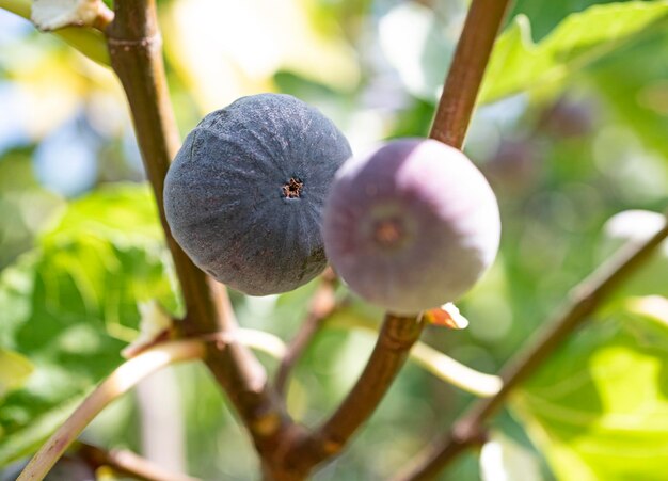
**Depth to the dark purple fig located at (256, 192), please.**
11.6 in.

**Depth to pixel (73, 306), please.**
16.9 in.

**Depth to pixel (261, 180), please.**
11.7 in.

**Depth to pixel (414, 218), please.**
10.0 in.

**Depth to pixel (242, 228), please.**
11.6 in.

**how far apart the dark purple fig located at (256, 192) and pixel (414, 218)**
2.1 in.

